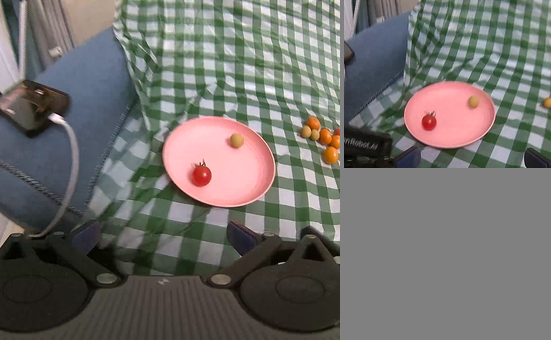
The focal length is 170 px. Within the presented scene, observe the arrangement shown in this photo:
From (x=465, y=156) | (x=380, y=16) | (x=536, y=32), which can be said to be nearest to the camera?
(x=465, y=156)

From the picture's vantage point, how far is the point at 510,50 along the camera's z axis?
566mm

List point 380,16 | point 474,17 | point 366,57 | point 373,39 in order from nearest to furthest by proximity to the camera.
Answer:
point 366,57 → point 373,39 → point 474,17 → point 380,16

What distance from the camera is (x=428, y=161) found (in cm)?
28.7

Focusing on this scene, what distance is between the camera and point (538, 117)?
1.146 ft

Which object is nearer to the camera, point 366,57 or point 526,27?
point 366,57

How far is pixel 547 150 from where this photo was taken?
272 mm

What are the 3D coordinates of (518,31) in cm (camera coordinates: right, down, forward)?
(24.9, -19.9, 55.2)

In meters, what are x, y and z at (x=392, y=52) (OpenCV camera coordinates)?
(-0.153, -0.090, 0.439)

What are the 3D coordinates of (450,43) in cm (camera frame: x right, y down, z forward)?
(0.9, -14.8, 60.9)

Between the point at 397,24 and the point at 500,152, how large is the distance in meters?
0.474

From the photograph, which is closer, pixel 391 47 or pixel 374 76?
pixel 374 76

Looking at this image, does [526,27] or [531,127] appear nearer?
[531,127]

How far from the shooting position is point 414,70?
1.533ft

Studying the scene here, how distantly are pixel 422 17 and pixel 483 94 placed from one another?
1.193 ft

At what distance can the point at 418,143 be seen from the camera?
0.321 m

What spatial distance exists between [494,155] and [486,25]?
482mm

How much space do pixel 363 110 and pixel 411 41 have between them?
245 millimetres

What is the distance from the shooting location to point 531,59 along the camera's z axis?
52.6cm

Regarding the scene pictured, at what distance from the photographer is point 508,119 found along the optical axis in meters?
0.357

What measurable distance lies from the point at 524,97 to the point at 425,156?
0.968 feet

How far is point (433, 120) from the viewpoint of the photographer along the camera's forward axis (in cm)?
34.0

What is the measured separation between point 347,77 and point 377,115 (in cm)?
11.2
